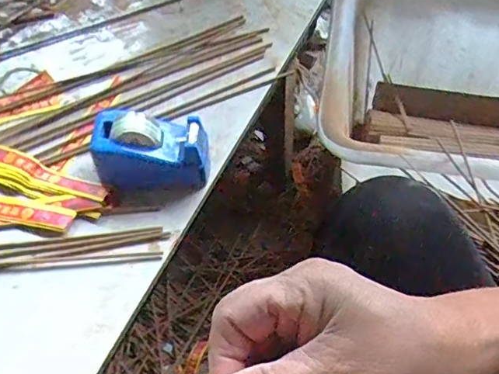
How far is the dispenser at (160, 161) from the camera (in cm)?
45.9
